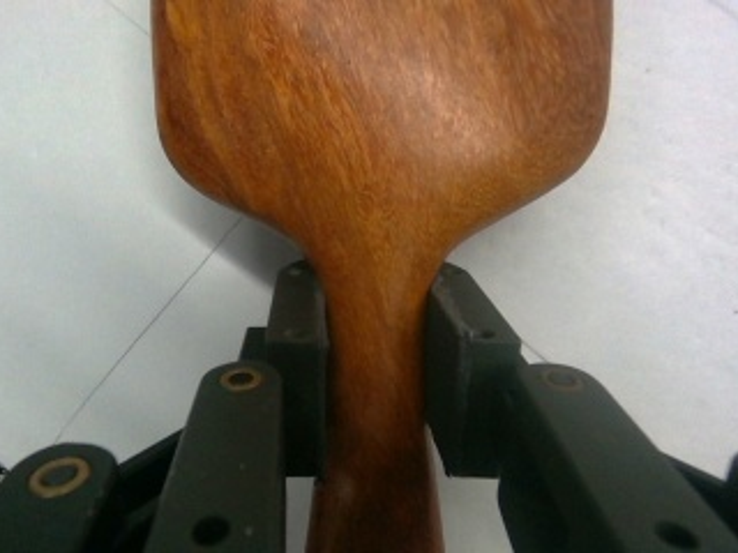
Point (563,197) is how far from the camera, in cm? 13.4 centimeters, roughly.
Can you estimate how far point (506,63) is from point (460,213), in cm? It comes to 2.4 centimeters.
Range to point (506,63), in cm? That's 8.1 centimeters.
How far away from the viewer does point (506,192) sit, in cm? Roughly 8.7 centimeters from the viewpoint.
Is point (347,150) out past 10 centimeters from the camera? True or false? false
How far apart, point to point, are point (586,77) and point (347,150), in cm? I get 4.2 centimeters.
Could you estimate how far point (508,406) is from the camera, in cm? Approximately 7.2 centimeters.
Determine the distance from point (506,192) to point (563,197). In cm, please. Roughly 5.4 centimeters in a straight line.
